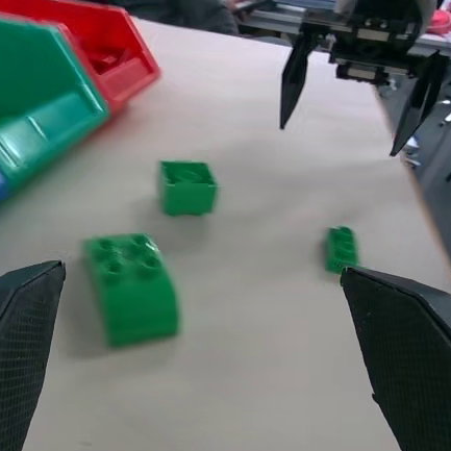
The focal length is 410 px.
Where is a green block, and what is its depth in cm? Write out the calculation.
Position in the image: (134, 286)
Endpoints: (98, 296), (169, 277)
Size in pixels = sqrt((169 - 98)^2 + (296 - 277)^2) = 73 px
True size: about 2.9 cm
Depth = focal length * true size / size in pixels = 410 * 2.9 / 73 = 16.3 cm
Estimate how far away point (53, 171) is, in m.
0.25
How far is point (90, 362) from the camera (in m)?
0.15
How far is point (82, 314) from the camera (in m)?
0.17
